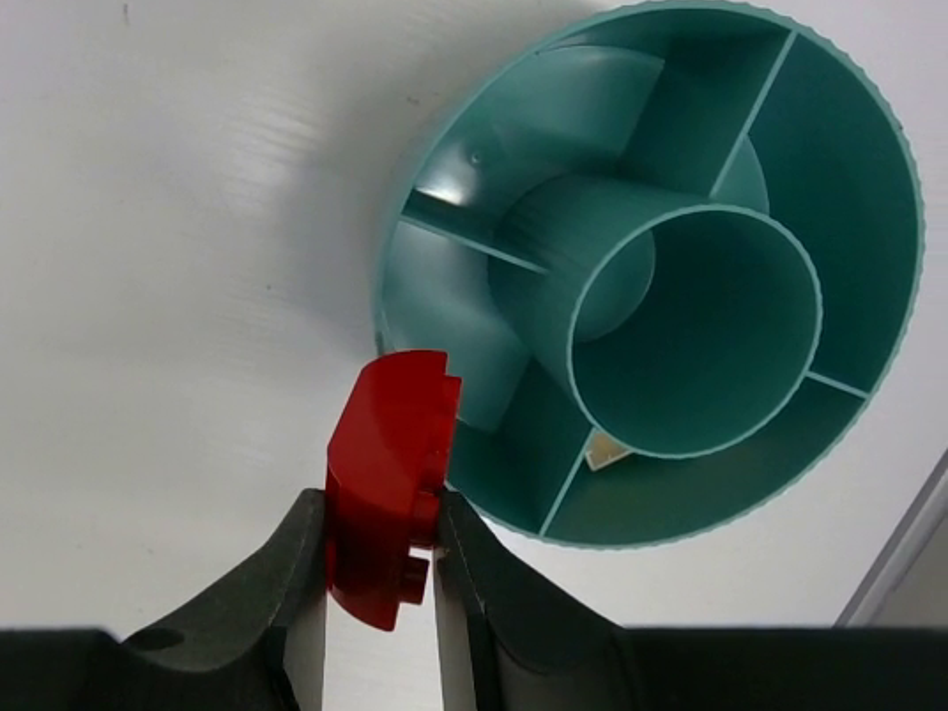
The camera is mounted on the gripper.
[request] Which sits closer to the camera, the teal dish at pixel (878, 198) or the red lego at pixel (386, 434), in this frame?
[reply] The red lego
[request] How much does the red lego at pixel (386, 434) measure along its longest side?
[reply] 55 mm
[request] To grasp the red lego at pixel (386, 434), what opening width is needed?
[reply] 22 mm
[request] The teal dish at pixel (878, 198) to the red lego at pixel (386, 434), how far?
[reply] 156 mm
